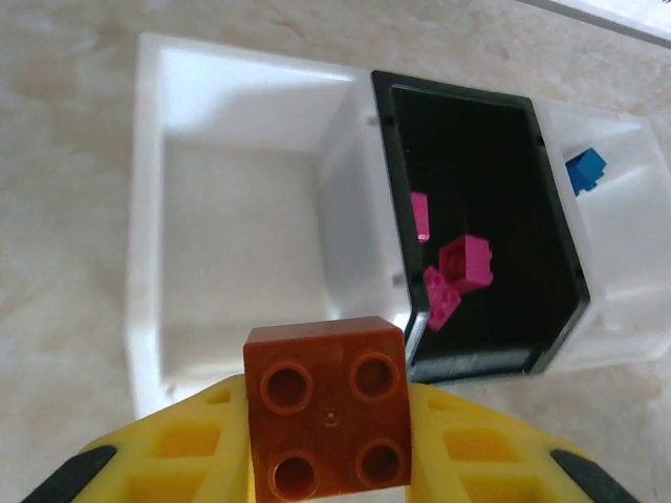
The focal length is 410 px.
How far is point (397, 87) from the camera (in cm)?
23.5
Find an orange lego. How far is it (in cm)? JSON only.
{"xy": [327, 381], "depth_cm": 7.6}
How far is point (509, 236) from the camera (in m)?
0.277
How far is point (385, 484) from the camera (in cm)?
6.6
